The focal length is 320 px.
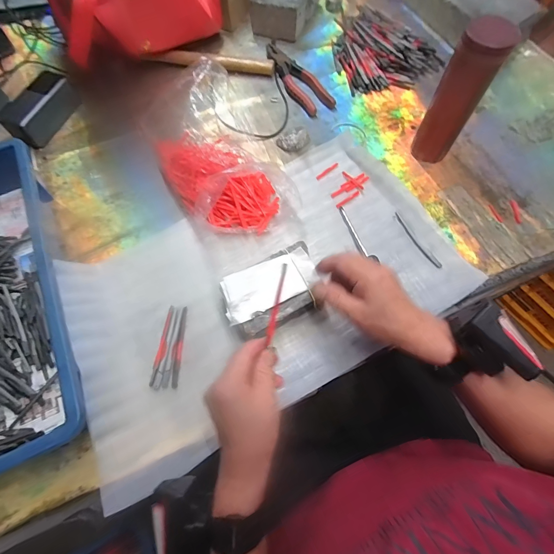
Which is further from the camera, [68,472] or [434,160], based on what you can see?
[434,160]

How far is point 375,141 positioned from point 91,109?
0.506 m

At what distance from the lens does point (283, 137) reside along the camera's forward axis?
555 millimetres

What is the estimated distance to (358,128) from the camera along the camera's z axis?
555mm

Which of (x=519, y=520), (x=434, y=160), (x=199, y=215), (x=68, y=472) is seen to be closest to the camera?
(x=519, y=520)

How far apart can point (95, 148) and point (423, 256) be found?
0.559 metres

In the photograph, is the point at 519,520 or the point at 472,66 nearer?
the point at 519,520

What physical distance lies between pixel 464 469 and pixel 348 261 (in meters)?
0.204

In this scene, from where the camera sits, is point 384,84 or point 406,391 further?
point 384,84

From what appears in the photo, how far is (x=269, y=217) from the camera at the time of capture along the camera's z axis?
0.485m

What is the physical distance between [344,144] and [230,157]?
0.669 feet

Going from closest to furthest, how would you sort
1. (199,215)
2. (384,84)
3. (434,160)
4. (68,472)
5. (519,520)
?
(519,520)
(68,472)
(199,215)
(434,160)
(384,84)

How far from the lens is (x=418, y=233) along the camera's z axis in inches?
18.79

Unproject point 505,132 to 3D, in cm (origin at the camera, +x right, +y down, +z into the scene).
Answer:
(39.7, -25.0, 56.4)

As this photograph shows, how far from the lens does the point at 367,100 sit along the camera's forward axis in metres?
0.597

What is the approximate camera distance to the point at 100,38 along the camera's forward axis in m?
0.582

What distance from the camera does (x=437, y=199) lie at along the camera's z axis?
498 millimetres

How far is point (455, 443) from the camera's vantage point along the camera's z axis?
0.363 m

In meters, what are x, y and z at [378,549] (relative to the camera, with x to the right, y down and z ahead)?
(0.074, 0.198, 0.236)

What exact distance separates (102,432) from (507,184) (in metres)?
0.660

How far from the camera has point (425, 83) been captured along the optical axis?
0.637 metres

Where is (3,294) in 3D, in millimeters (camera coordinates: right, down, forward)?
(-367, 23, 435)

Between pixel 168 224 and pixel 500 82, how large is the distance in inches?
25.11
